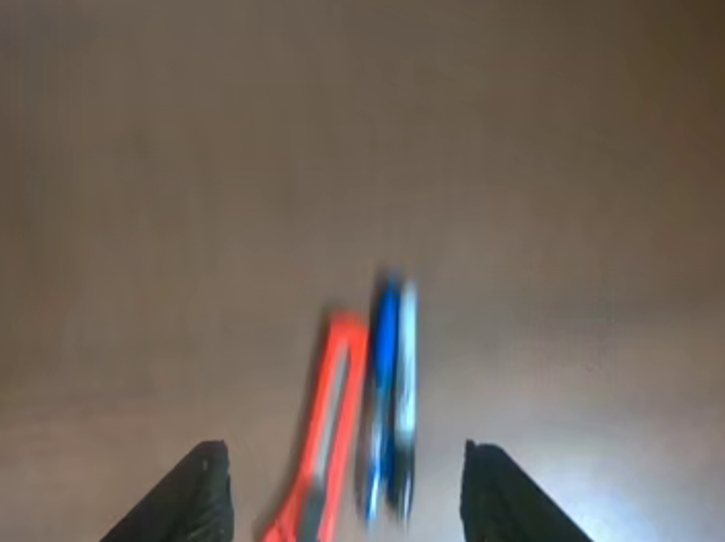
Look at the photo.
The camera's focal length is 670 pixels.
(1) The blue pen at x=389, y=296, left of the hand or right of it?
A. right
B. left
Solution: A.
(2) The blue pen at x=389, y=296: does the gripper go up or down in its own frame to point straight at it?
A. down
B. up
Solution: A.
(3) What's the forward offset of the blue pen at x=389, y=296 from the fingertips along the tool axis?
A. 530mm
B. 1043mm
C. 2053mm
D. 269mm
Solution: D.
